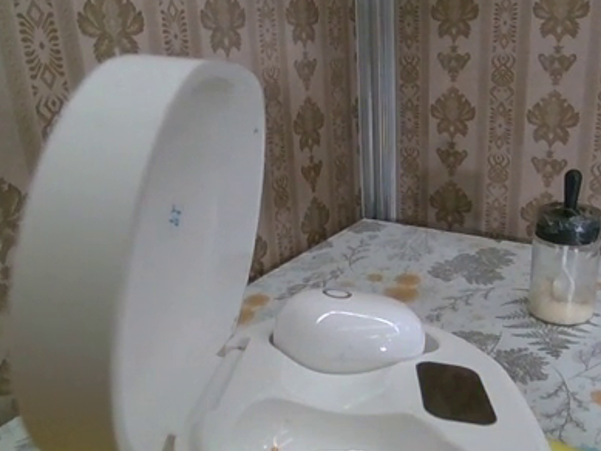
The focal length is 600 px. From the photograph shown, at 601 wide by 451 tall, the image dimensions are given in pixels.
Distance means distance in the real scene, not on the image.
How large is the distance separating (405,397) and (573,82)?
0.77 metres

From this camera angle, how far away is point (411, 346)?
0.08 m

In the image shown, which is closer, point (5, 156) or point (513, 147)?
point (5, 156)

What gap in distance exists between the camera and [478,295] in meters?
0.64

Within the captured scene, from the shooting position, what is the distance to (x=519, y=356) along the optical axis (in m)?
0.53

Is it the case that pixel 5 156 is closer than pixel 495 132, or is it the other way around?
pixel 5 156

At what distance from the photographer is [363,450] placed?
61mm

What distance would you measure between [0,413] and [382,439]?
0.53 m

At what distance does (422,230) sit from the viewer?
33.47 inches

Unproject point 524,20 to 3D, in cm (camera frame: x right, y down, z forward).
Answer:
(28.7, -26.2, 75.2)

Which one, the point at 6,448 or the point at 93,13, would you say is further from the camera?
the point at 93,13

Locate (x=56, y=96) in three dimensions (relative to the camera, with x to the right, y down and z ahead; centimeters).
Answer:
(-19.8, -10.5, 51.5)

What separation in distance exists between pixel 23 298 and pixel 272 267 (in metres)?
0.73

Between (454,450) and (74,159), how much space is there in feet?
0.15

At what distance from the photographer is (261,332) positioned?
3.33 inches

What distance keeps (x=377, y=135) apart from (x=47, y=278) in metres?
0.88

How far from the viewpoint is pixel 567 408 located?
0.45 meters

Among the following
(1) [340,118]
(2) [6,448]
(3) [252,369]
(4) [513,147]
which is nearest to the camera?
(3) [252,369]

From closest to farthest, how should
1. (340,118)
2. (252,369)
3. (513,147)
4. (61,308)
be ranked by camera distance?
(61,308)
(252,369)
(513,147)
(340,118)

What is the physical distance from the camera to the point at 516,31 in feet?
2.50

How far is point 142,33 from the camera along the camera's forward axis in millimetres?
575

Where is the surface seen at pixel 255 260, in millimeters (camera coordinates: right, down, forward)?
(-53, 43, 743)
